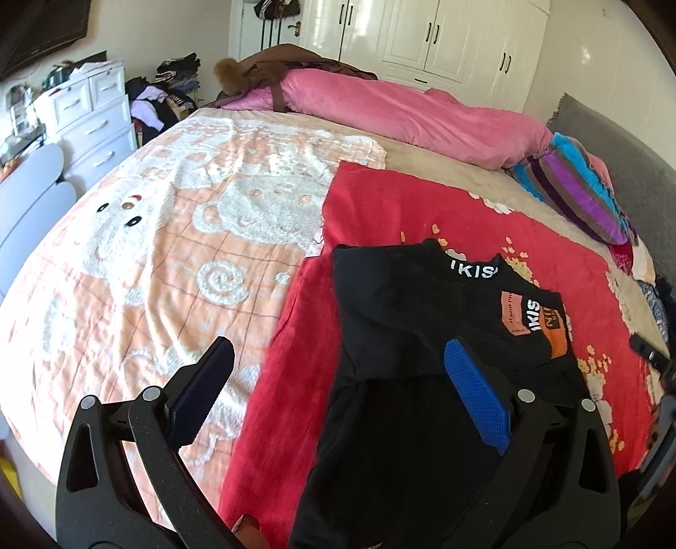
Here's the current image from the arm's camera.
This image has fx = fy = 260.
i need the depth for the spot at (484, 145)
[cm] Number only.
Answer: 66.5
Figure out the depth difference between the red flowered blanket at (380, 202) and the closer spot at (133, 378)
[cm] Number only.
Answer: 21.8
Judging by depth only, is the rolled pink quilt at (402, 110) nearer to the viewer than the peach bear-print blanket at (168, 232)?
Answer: no
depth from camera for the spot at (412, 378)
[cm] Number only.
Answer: 23.1
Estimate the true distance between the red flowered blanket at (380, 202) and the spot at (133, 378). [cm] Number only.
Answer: 41.9
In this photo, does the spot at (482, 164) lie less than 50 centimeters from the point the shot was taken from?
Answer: no
